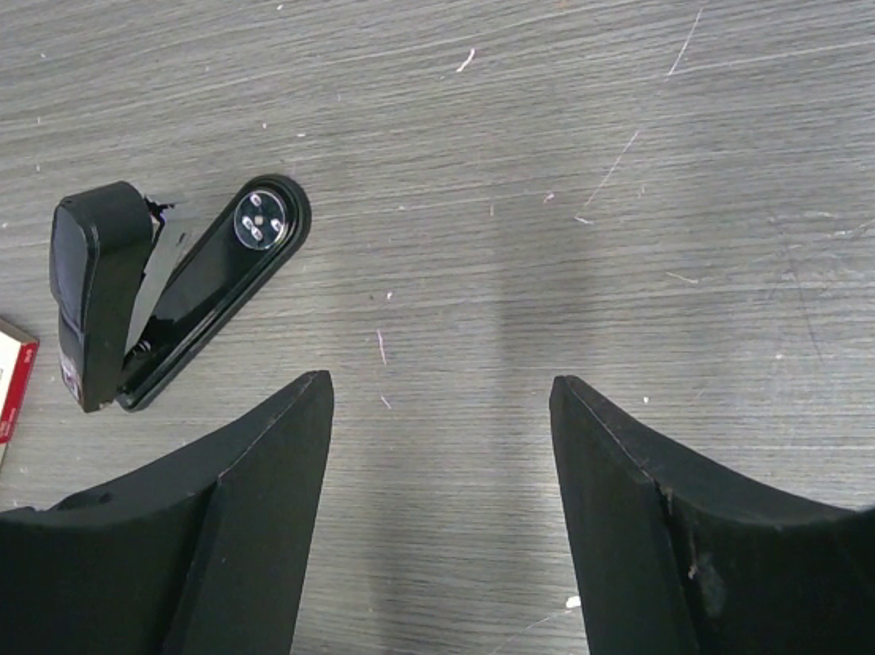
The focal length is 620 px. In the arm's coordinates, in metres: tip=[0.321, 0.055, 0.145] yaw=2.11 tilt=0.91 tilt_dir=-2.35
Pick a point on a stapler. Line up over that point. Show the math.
Stapler: pixel (143, 306)
Where the gripper would land: (533, 353)
Error right in the picture: about -0.166 m
Error up in the picture: about 0.020 m
Picture right, in the arm's axes = (cos(yaw), sin(yaw)) = (cos(2.11), sin(2.11)) = (-0.513, 0.858)
Picture up, in the arm's axes = (-sin(yaw), cos(yaw)) = (-0.858, -0.513)
Move = error right * picture right + error up * picture up = -0.166 * (-0.513, 0.858) + 0.020 * (-0.858, -0.513) = (0.068, -0.153) m
Target = tip + move = (0.321, 0.055) + (0.068, -0.153) = (0.389, -0.098) m
Length of the move = sqrt(0.068^2 + (-0.153)^2) = 0.167 m
Lined up before the move (within 0.02 m)? 0.167 >= 0.02, so no
